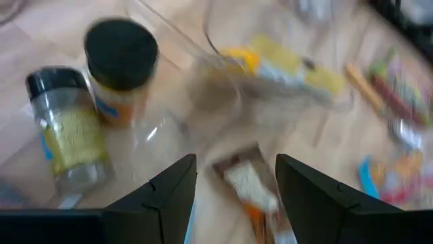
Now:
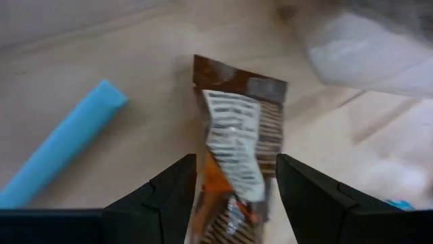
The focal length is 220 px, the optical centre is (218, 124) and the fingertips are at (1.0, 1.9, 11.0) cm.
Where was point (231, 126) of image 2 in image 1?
[243, 179]
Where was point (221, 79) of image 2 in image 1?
[227, 164]
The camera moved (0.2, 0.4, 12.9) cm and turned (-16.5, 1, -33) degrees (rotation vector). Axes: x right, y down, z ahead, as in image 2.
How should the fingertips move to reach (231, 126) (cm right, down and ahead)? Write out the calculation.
Same point in image 1: (243, 179)
Lens distortion: small
With the camera's turn undone = (243, 179) rotated by (16.5, -1, 33) degrees = (223, 121)
Disparity in x = 223 − 231 = -8 px, too small to triangulate
Estimated depth ≈ 11.1 cm
Right of the camera = (x − centre x) × depth ÷ focal length = (231 − 218) × 11.1 ÷ 220 = 0.7 cm
Down from the camera = (y − centre y) × depth ÷ focal length = (126 − 124) × 11.1 ÷ 220 = 0.1 cm
From the fingertips = (right, down, depth) − fingertips = (0.7, 0.1, 11.1) − (1.0, 1.9, 11.0) = (-0.3, -1.8, 0.1) cm
Between the fingers? maybe
